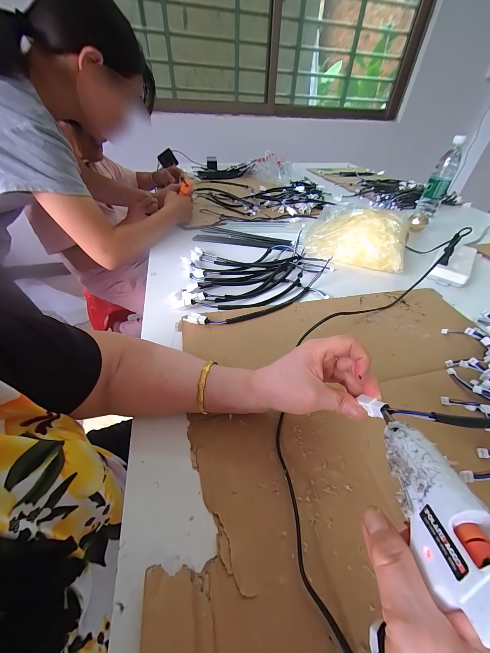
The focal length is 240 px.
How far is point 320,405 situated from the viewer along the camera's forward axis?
222 millimetres

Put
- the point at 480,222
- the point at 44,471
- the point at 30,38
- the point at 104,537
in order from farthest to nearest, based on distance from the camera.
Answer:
the point at 480,222, the point at 30,38, the point at 104,537, the point at 44,471

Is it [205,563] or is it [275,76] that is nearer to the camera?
[205,563]

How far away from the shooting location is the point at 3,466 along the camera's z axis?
6.27 inches

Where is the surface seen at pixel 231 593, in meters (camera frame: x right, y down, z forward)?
(-0.010, 0.205, 0.183)

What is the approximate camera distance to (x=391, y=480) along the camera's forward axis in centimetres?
24.2

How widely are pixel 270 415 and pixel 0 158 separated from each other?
2.073ft

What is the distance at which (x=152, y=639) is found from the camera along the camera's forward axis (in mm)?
164

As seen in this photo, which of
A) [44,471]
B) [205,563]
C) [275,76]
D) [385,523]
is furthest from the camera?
[275,76]

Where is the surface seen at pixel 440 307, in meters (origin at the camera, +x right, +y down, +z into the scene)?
(0.383, -0.037, 0.466)

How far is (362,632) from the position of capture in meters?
0.170

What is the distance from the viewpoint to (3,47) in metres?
0.454

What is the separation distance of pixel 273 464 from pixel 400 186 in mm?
1437

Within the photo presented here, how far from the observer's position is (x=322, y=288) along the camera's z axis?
1.679 feet

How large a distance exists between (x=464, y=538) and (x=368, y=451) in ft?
0.529

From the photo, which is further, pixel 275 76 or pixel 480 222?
pixel 275 76

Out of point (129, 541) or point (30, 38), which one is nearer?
point (129, 541)

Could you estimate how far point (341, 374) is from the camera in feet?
0.832

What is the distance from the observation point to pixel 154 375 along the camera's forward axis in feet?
0.858

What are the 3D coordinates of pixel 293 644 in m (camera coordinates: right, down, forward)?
(0.034, 0.222, 0.165)

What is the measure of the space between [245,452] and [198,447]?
5.1 centimetres

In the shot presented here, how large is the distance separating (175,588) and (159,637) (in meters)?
0.024

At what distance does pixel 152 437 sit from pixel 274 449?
0.451 ft
